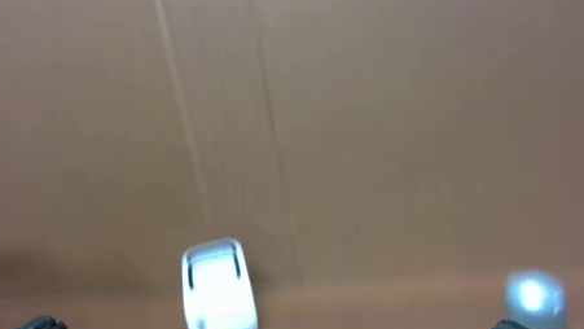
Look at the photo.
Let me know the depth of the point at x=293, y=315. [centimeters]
Maybe 56.8 cm.
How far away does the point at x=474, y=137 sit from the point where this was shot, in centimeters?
About 56.5 cm from the camera.
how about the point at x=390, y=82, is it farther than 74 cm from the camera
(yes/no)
no
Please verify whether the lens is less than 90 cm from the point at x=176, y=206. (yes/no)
yes
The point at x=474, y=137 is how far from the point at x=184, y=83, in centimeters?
I get 42.4 cm.
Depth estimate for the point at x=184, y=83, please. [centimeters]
Depth: 64.3 cm.
